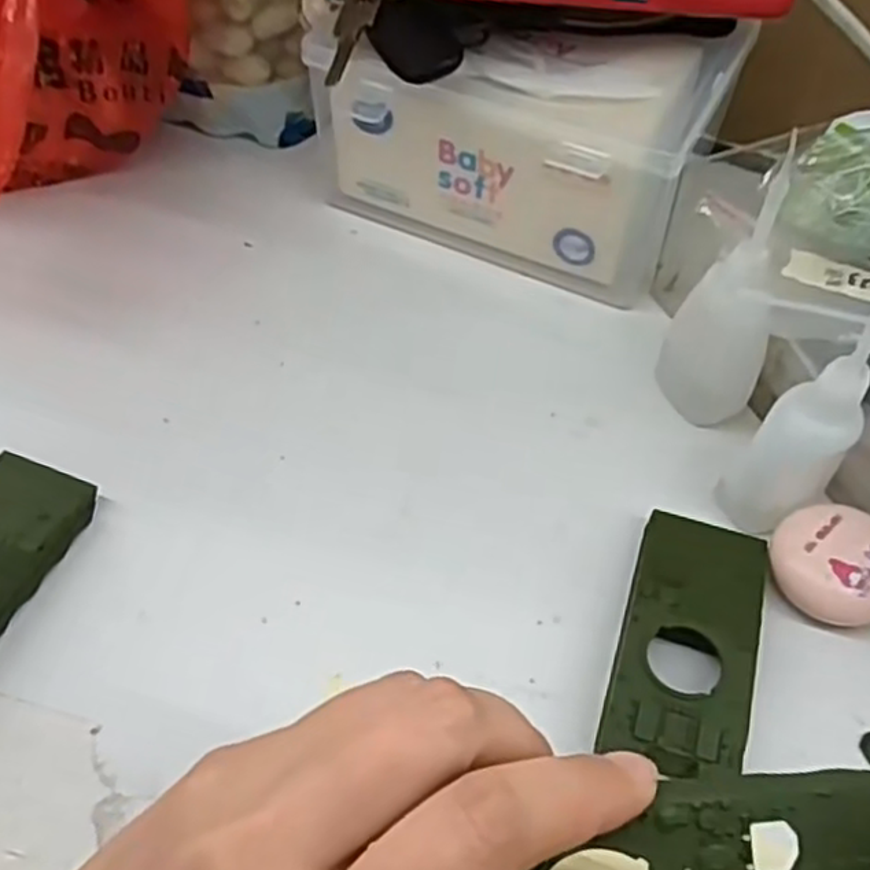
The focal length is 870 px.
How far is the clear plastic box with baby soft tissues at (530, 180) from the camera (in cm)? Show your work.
Opposite edges: (303, 44), (751, 50)
Real size ≈ 22.0 cm
Size in the image = √((751 - 303)² + (50 - 44)²) = 448 px
Distance = focal length · real size / size in the image = 870 · 22.0 / 448 = 42.7 cm
